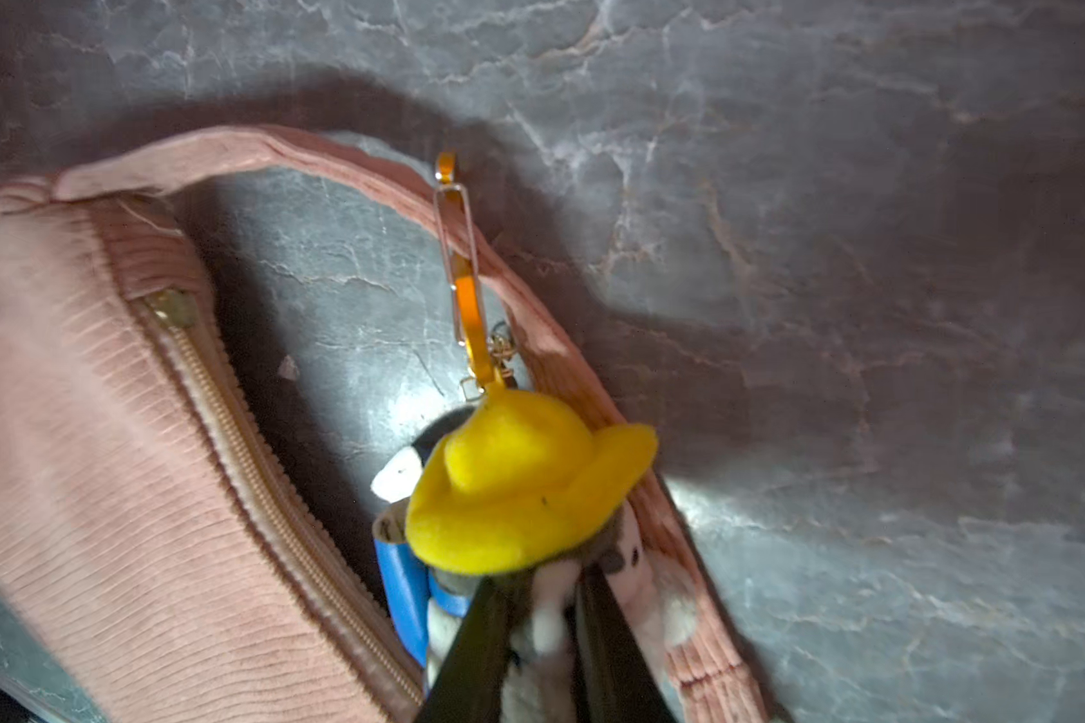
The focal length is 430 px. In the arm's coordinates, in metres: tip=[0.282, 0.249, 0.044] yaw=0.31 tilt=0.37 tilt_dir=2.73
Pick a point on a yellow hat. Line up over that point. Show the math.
Yellow hat: pixel (525, 479)
Spot straight below the gripper: (540, 591)
Offset right in the image ≈ -0.002 m
Offset up in the image ≈ 0.027 m
Image right, in the arm's axes = (cos(yaw), sin(yaw)) = (cos(0.31), sin(0.31)) = (0.952, 0.305)
Image up, in the arm's axes = (-sin(yaw), cos(yaw)) = (-0.305, 0.952)
Move = offset right * image right + offset up * image up = -0.002 * (0.952, 0.305) + 0.027 * (-0.305, 0.952) = (-0.010, 0.025) m
New position = tip + move = (0.282, 0.249) + (-0.010, 0.025) = (0.272, 0.274) m
Length of the move = sqrt((-0.010)^2 + 0.025^2) = 0.027 m
Lined up before the move (within 0.02 m)? 0.027 >= 0.02, so no
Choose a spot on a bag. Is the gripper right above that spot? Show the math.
Bag: pixel (113, 496)
Spot straight below the gripper: (540, 591)
Offset right in the image ≈ -0.142 m
Offset up in the image ≈ -0.005 m (measured in the arm's xy plane; from this camera angle, the point appears above the landing spot)
Image right, in the arm's axes = (cos(yaw), sin(yaw)) = (cos(0.31), sin(0.31)) = (0.952, 0.305)
Image up, in the arm's axes = (-sin(yaw), cos(yaw)) = (-0.305, 0.952)
Move = offset right * image right + offset up * image up = -0.142 * (0.952, 0.305) + (-0.005) * (-0.305, 0.952) = (-0.134, -0.048) m
New position = tip + move = (0.282, 0.249) + (-0.134, -0.048) = (0.148, 0.201) m
Length of the move = sqrt((-0.134)^2 + (-0.048)^2) = 0.142 m
Lined up (within 0.02 m)? 0.142 >= 0.02, so no
